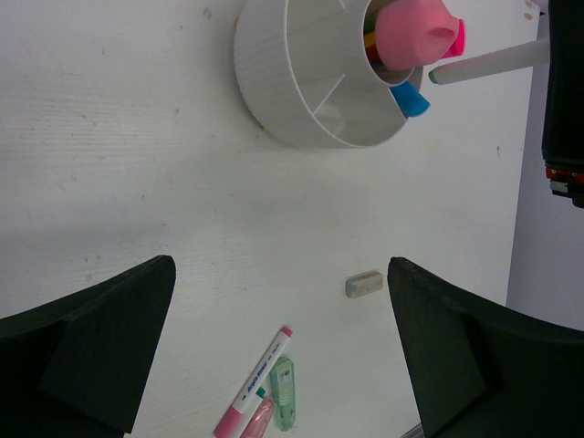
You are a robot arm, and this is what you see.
what's the gap in depth from point (281, 178) to point (544, 66)
Report lengths in centimetres. -> 32.1 cm
Work out whether point (101, 326) or the organizer @ (266, 73) is the more distant one. -> The organizer @ (266, 73)
Would you say point (15, 186) or point (561, 244) is farther from the camera? -> Point (561, 244)
